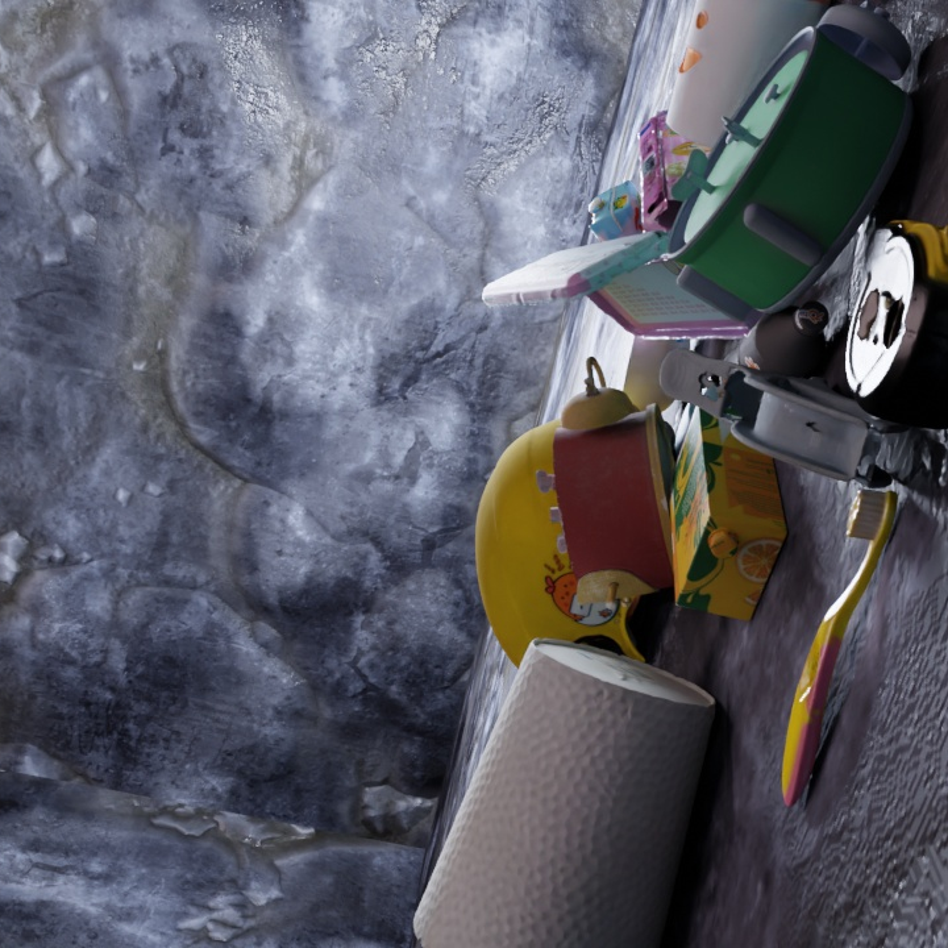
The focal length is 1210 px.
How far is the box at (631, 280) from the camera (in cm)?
78.5
